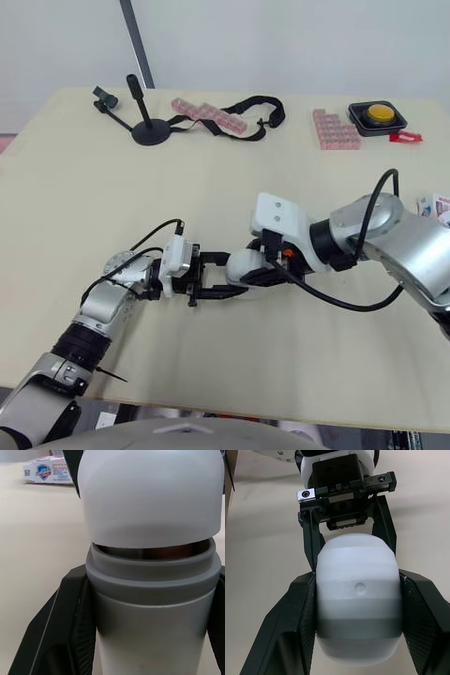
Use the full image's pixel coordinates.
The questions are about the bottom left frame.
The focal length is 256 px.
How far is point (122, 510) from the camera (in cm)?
6.1
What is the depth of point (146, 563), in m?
0.066
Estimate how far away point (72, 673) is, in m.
0.063
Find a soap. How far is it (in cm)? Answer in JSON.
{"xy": [51, 470], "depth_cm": 41.0}
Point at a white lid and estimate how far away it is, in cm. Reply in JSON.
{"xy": [152, 479], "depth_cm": 6.1}
